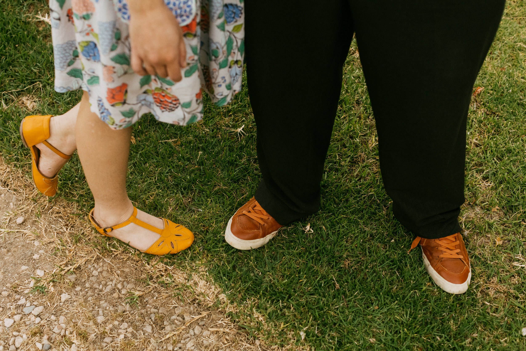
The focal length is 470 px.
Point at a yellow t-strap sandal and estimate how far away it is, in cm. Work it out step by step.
Position in the image: (164, 242)
Opposite edges: (89, 219), (192, 241)
Size in the image = √((192 − 89)² + (241 − 219)²) = 105 px
Physical size ≈ 24.0 cm
Distance from the camera = focal length × physical size ÷ size in the image = 470 × 24.0 ÷ 105 = 107.4 cm
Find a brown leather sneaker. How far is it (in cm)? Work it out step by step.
Position in the image: (446, 262)
Opposite edges: (419, 236), (466, 290)
Size in the image = √((466 − 419)² + (290 − 236)²) = 72 px
Physical size ≈ 15.7 cm
Distance from the camera = focal length × physical size ÷ size in the image = 470 × 15.7 ÷ 72 = 102.5 cm
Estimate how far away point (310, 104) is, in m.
0.850
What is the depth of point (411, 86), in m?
0.770
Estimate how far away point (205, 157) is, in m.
1.252
